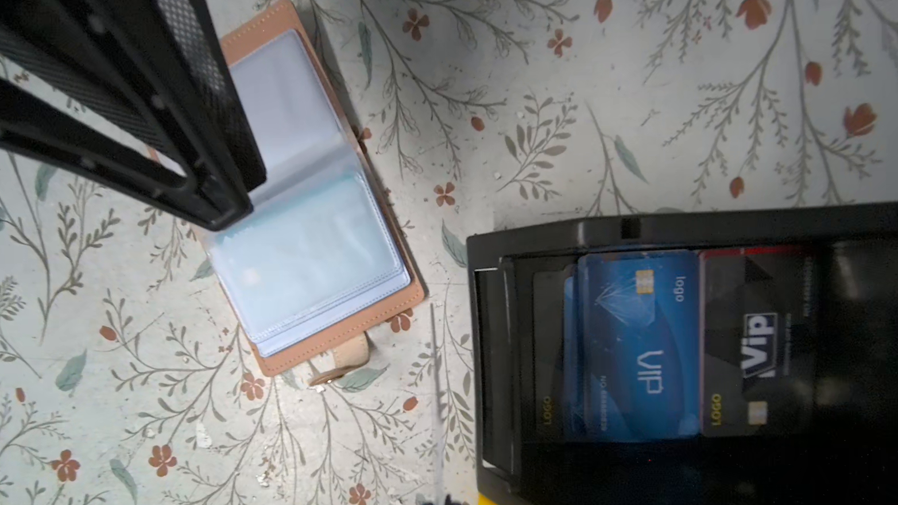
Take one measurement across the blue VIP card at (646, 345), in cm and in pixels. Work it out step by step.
Actual size ≈ 5.8 cm
Edges: (581, 347), (699, 345)
Size in the image = √((699 - 581)² + (347 - 345)²) = 118 px
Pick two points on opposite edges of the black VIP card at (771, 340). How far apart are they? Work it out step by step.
Actual size ≈ 5.4 cm
Edges: (703, 341), (815, 340)
Size in the image = √((815 - 703)² + (341 - 340)²) = 112 px
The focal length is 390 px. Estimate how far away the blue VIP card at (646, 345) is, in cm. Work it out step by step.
Distance = focal length · actual size / size in the image = 390 · 5.8 / 118 = 19.2 cm
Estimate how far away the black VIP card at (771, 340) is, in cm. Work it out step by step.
Distance = focal length · actual size / size in the image = 390 · 5.4 / 112 = 18.8 cm
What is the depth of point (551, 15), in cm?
20.0
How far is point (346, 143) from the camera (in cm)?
20.3
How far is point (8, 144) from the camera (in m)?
0.08
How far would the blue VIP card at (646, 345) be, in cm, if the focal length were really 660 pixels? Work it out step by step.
Distance = focal length · actual size / size in the image = 660 · 5.8 / 118 = 32.4 cm
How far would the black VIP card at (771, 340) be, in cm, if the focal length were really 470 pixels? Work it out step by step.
Distance = focal length · actual size / size in the image = 470 · 5.4 / 112 = 22.7 cm
